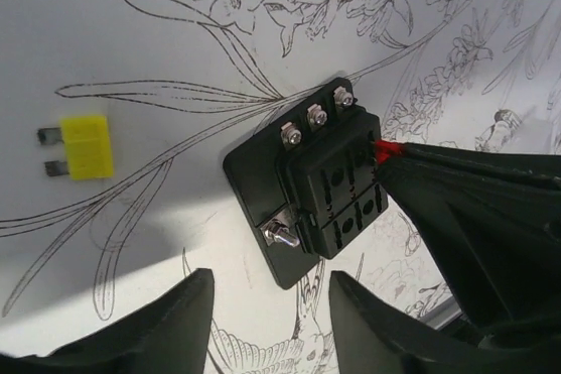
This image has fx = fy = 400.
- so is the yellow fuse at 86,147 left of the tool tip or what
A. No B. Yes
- B
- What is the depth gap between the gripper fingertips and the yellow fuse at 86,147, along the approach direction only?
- 12 mm.
